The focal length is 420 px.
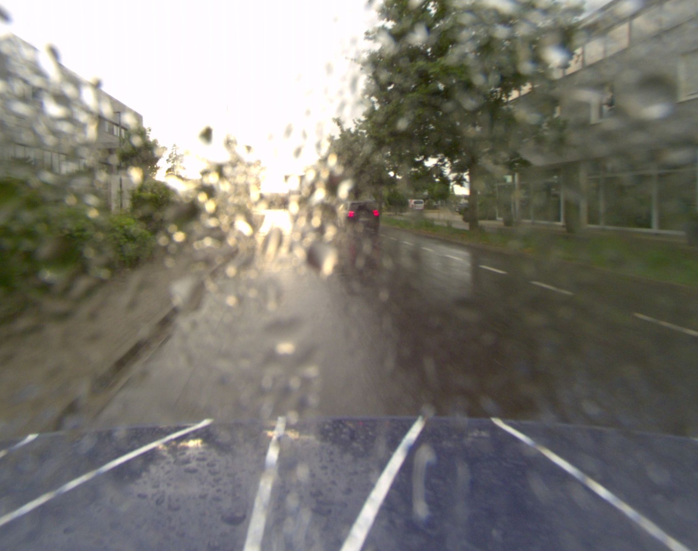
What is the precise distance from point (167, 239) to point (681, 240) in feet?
57.0

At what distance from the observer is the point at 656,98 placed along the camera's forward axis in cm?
1521

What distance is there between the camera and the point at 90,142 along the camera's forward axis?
29.4 metres

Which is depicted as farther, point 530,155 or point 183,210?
point 530,155

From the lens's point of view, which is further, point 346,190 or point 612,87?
point 346,190

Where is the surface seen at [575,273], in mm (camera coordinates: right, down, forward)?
(4506, -138, 9530)

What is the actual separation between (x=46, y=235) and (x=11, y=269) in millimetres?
1438

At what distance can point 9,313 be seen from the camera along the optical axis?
16.3 ft

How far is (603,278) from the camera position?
896cm

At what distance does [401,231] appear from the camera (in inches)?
860

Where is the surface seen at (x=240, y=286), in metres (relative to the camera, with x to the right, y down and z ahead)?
(-2.29, 0.21, 8.42)

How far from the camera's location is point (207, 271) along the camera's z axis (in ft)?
31.8

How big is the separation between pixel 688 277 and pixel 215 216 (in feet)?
57.6

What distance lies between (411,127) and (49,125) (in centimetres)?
2464

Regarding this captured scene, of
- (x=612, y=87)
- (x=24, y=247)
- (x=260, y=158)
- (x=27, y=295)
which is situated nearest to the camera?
(x=24, y=247)

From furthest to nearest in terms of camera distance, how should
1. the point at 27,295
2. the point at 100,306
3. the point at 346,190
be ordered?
the point at 346,190, the point at 100,306, the point at 27,295

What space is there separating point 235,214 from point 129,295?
22.4 m

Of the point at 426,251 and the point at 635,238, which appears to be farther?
the point at 635,238

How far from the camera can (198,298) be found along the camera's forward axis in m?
7.40

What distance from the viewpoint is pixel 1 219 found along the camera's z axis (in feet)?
14.5

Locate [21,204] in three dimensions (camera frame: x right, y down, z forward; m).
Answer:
(-4.14, -0.86, 4.58)

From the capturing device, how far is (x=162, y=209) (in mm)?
11278

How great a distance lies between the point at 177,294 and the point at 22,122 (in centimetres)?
2317
